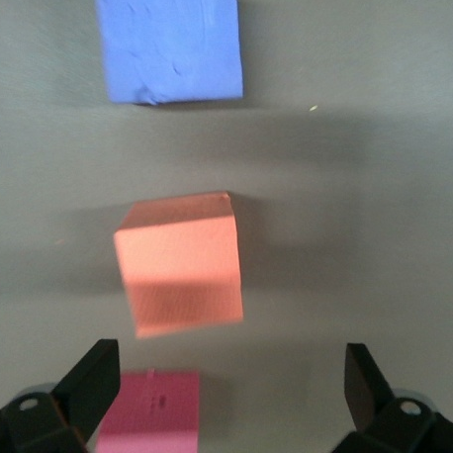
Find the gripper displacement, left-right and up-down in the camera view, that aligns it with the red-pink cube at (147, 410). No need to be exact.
Just 6 cm to the left and 7 cm down.
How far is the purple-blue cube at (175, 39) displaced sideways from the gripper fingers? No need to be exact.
Should be 3 cm to the left.
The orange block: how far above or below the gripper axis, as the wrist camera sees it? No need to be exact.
About 4 cm up.
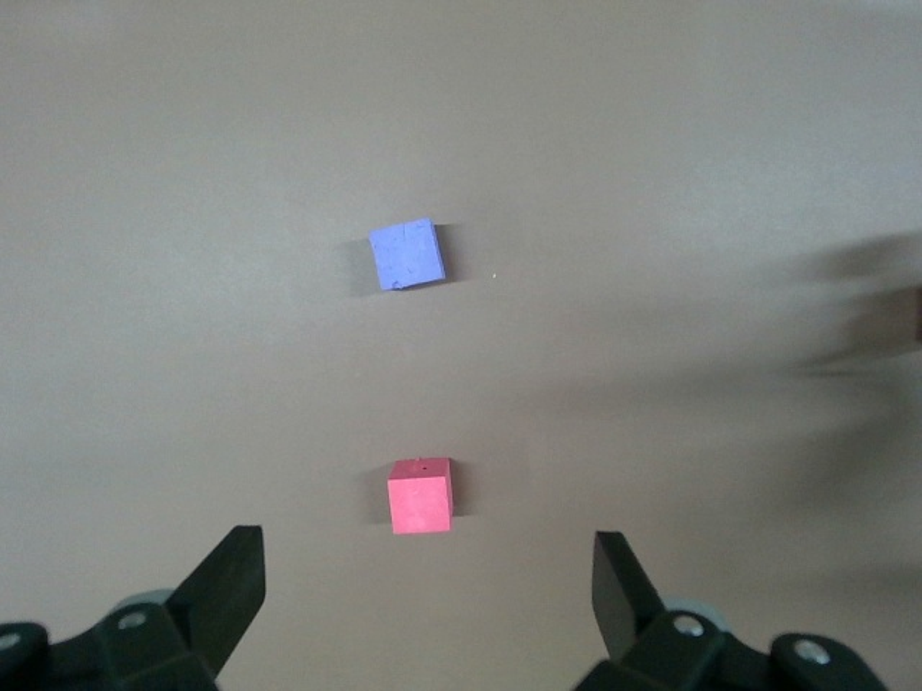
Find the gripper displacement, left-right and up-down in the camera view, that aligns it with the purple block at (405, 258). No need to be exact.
Just 5 cm to the left and 12 cm up.
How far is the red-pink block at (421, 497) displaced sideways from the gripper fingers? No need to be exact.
Should be 4 cm to the left.
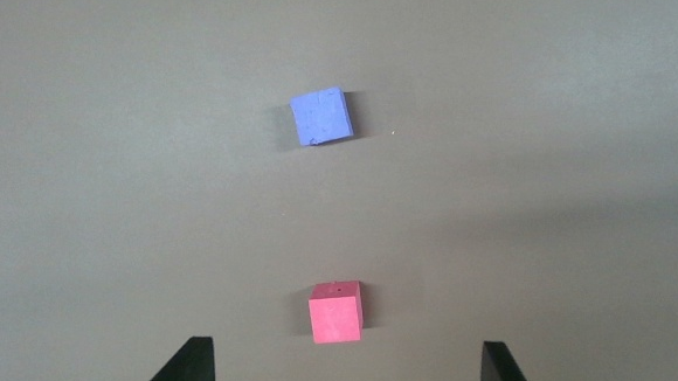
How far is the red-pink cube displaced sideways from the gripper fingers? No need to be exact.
Should be 4 cm to the left.
